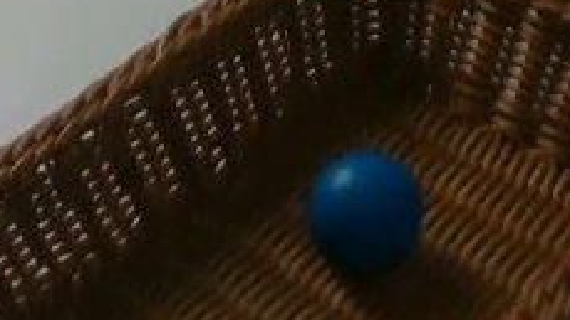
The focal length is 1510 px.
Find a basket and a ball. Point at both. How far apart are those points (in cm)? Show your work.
Basket: pixel (112, 296), depth ≈ 56.8 cm
Ball: pixel (365, 202), depth ≈ 54.4 cm
Difference across the image ≈ 9.9 cm
Depth difference = 56.8 − 54.4 = 2.4 cm
Total distance = √(difference across the image² + depth difference²) = √(9.9² + 2.4²) = 10.2 cm
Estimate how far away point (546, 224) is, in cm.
58.4
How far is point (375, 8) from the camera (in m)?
0.636
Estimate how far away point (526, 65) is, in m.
0.603
